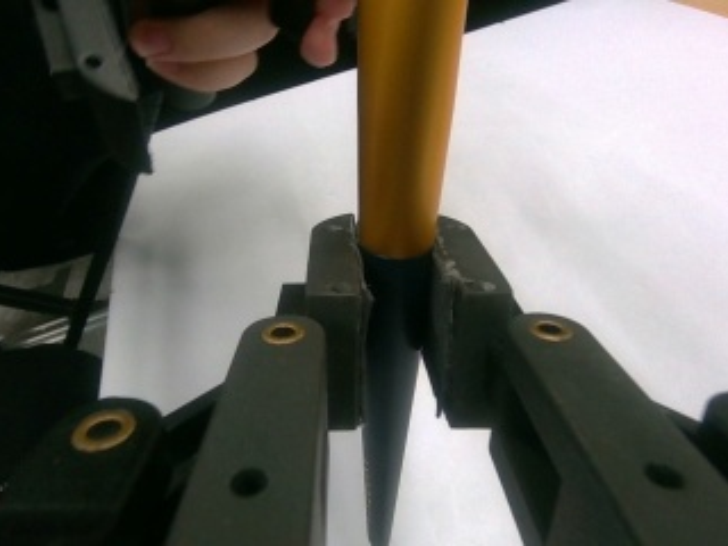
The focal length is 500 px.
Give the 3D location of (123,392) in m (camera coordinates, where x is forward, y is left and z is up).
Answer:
(0.244, 0.120, -0.060)

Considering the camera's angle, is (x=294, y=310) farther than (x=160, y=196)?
No

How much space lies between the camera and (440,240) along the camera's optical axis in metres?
0.10

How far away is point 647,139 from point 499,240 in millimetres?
127

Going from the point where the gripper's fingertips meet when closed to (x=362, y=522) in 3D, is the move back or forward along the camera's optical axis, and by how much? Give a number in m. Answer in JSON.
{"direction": "forward", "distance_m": 0.067}

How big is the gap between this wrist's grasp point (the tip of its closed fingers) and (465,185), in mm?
213

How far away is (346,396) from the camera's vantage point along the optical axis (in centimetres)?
8.3

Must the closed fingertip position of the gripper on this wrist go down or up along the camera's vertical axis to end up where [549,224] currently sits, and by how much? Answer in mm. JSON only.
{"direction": "up", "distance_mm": 33}

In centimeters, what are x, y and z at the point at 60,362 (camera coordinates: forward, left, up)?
(30.4, 19.0, -5.6)

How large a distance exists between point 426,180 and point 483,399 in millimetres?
39

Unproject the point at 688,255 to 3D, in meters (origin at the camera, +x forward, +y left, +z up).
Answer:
(0.238, -0.154, 0.008)

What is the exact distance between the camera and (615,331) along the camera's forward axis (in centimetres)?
21.7

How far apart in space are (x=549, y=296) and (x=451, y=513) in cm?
11.1

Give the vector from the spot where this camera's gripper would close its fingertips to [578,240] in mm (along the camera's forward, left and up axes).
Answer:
(146, -105, 24)

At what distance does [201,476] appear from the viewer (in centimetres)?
4.9

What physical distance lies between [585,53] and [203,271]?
0.34 m

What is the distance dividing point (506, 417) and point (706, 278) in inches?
7.91

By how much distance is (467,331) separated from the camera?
3.21 inches

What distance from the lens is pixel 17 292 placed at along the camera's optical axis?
122.0 cm

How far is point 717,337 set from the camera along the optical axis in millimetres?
205

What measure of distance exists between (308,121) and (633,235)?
0.26 m

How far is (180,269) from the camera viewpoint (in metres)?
0.30

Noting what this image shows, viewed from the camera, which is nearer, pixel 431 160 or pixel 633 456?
pixel 633 456

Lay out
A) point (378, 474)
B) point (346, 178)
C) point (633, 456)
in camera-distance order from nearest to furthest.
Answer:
point (633, 456), point (378, 474), point (346, 178)

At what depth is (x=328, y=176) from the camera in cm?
34.2

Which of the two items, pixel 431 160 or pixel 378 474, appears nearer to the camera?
pixel 431 160

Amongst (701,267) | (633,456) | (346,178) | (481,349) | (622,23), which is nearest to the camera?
(633,456)
